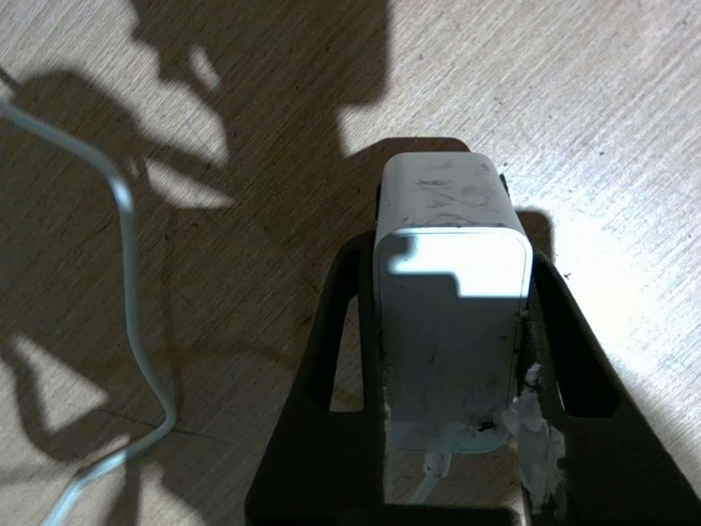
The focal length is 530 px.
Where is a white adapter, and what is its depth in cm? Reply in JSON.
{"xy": [451, 244], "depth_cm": 10.3}
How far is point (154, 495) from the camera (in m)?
0.17
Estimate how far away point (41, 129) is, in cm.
14.8
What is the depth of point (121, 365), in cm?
16.1
